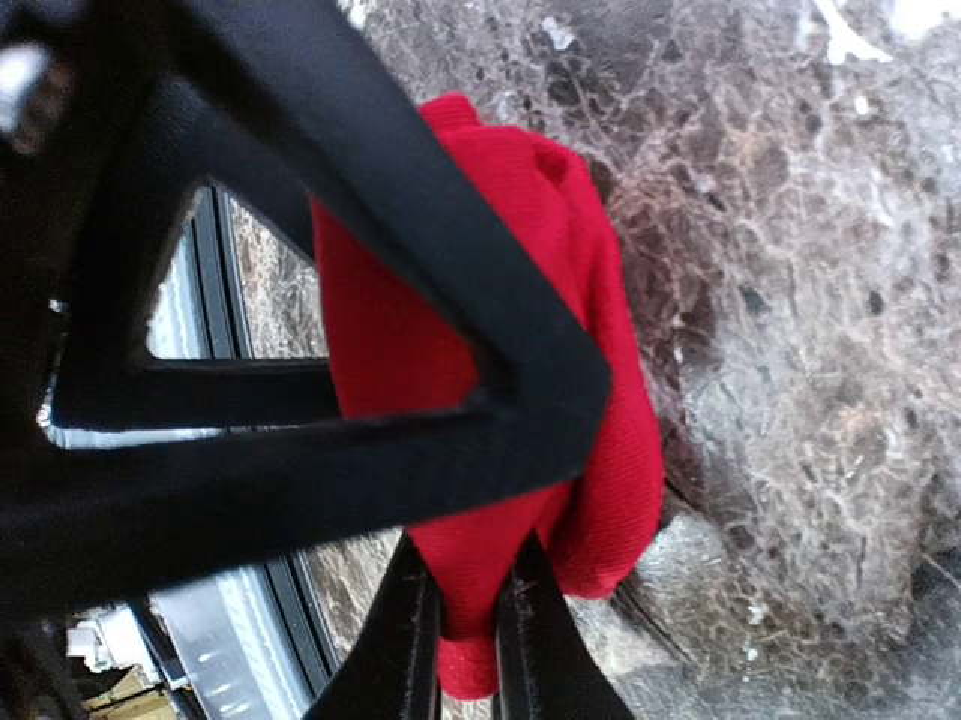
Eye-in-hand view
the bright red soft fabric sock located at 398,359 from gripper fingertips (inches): 1.5
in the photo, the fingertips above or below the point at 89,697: above
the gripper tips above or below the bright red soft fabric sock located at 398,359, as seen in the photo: below
